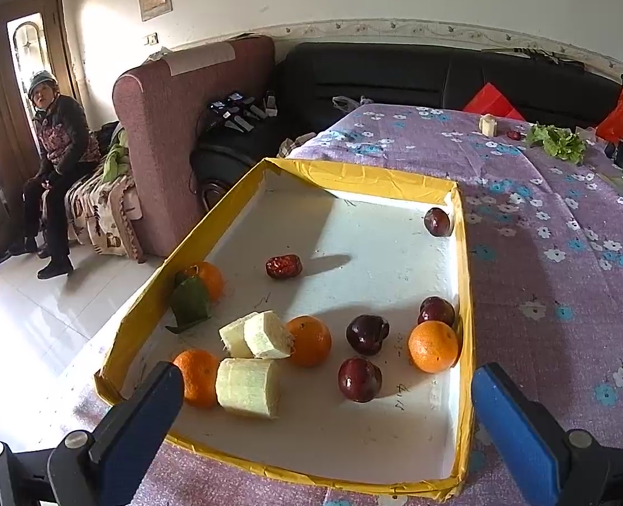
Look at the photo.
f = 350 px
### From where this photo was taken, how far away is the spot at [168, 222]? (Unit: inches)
about 55.5 in

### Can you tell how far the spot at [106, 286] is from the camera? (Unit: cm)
about 151.2 cm

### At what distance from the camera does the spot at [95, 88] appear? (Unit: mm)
about 2396 mm

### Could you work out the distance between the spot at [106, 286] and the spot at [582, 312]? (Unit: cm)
about 181.1 cm

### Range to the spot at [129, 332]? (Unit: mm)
about 217 mm

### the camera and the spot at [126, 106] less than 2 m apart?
yep

